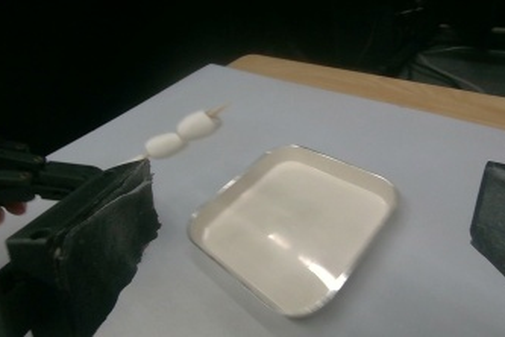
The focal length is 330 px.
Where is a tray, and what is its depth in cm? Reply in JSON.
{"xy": [287, 226], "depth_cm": 29.8}
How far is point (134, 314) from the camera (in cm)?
26.2
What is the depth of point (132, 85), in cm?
101.2
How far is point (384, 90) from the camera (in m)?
0.481
